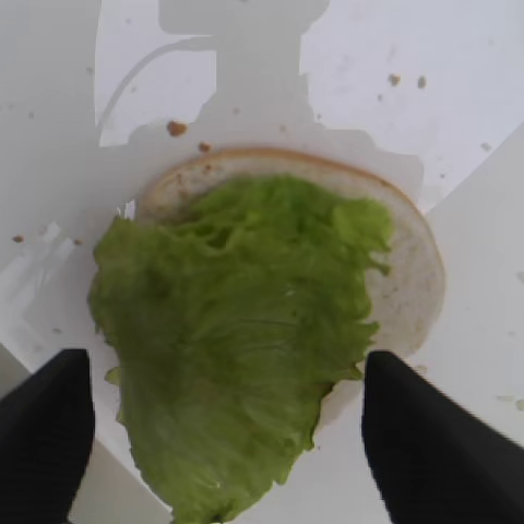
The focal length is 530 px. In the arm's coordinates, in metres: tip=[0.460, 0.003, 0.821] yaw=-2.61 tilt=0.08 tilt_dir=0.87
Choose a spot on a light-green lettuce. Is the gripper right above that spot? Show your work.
Light-green lettuce: at (237, 329)
Going straight down, the gripper lands at: (231, 362)
Offset right in the picture ≈ 0.001 m
Offset up in the picture ≈ 0.008 m
Picture right, in the arm's axes = (cos(yaw), sin(yaw)) = (cos(-2.61), sin(-2.61)) = (-0.862, -0.507)
Picture up, in the arm's axes = (-sin(yaw), cos(yaw)) = (0.507, -0.862)
Move = offset right · picture right + offset up · picture up = 0.001 · (-0.862, -0.507) + 0.008 · (0.507, -0.862) = (0.003, -0.007) m
Target = tip + move = (0.460, 0.003) + (0.003, -0.007) = (0.463, -0.004) m
Length of the move = √(0.003² + (-0.007)²) = 0.008 m
Lined up (within 0.02 m)? 0.008 < 0.02, so yes
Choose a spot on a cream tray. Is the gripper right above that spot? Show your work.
Cream tray: at (488, 132)
Going straight down, the gripper lands at: (231, 362)
Offset right in the picture ≈ 0.064 m
Offset up in the picture ≈ 0.051 m
Picture right, in the arm's axes = (cos(yaw), sin(yaw)) = (cos(-2.61), sin(-2.61)) = (-0.862, -0.507)
Picture up, in the arm's axes = (-sin(yaw), cos(yaw)) = (0.507, -0.862)
Move = offset right · picture right + offset up · picture up = 0.064 · (-0.862, -0.507) + 0.051 · (0.507, -0.862) = (-0.029, -0.076) m
Target = tip + move = (0.460, 0.003) + (-0.029, -0.076) = (0.431, -0.073) m
Length of the move = √((-0.029)² + (-0.076)²) = 0.081 m
Lined up (within 0.02 m)? 0.081 ≥ 0.02, so no
